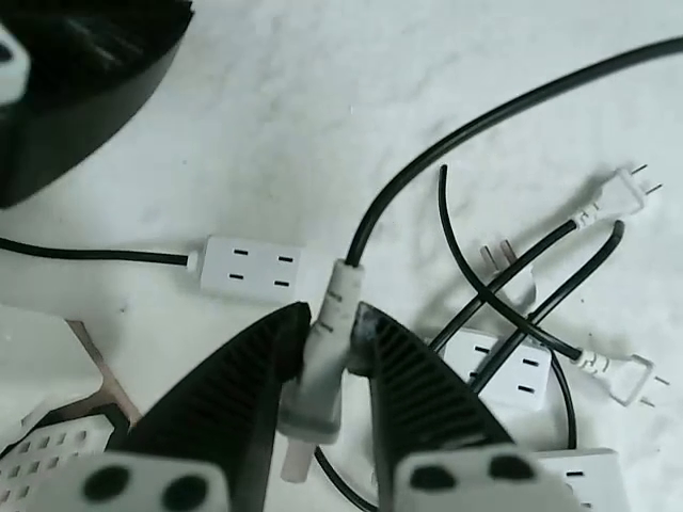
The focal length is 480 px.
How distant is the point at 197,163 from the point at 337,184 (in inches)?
2.98

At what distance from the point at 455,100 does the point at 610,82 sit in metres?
0.09

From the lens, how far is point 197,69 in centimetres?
27.1

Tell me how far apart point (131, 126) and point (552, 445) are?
26.8 centimetres

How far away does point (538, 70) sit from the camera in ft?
0.88

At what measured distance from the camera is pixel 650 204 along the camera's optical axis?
250mm

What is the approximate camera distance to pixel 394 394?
0.10 meters

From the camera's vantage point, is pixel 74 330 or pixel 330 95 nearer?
pixel 74 330

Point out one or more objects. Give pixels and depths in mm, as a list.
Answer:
- white plug (318, 368): 122 mm
- white outlet socket (251, 268): 241 mm

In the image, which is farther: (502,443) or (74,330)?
(74,330)

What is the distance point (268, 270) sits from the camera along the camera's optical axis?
241 mm

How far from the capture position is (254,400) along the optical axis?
0.10 m

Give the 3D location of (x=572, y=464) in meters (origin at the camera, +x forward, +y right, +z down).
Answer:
(0.199, 0.091, 0.086)

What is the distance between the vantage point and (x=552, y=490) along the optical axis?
0.07 metres

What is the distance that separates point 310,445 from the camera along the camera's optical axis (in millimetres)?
130

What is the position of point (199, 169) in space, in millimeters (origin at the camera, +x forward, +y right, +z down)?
(257, -81, -47)

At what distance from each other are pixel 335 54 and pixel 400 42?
1.48 inches

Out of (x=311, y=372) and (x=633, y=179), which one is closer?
(x=311, y=372)
